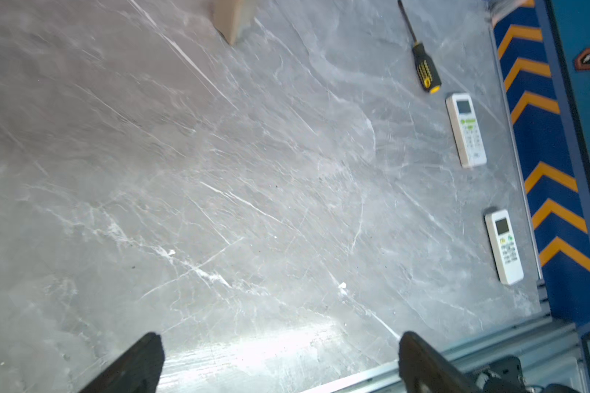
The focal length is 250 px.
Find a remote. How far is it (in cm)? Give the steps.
Location: (460, 108)
Opposite edges: (456, 93), (475, 165)
Span in pixels = √((475 - 456)² + (165 - 93)²) = 74 px
Real span ≈ 14.1 cm
Distance = focal length · real span / span in pixels = 250 · 14.1 / 74 = 47.6 cm
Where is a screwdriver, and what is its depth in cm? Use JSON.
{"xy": [428, 76], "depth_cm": 46.9}
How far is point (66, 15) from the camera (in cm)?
30.6
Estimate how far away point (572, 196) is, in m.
0.541
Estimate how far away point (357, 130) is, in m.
0.424
